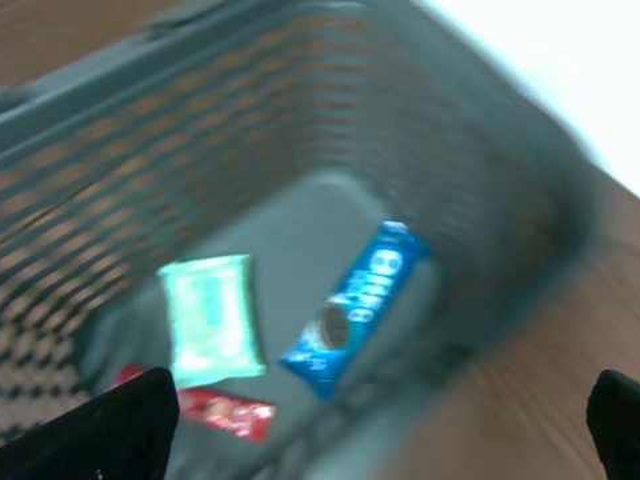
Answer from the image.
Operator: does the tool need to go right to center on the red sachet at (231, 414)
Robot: no
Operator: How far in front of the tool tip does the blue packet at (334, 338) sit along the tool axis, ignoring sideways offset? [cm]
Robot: 28.3
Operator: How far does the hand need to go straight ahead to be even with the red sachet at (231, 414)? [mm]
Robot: 230
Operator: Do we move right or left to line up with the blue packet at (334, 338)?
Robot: left
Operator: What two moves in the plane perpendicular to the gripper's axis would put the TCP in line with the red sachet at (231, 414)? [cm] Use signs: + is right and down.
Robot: [-14.5, 26.3]
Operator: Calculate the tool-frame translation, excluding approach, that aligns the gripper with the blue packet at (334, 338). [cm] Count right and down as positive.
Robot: [-4.8, 21.2]
